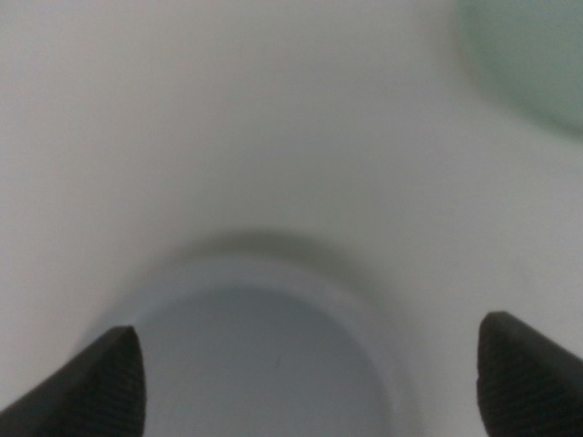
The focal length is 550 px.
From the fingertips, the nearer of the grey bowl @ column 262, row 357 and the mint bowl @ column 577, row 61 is the grey bowl.
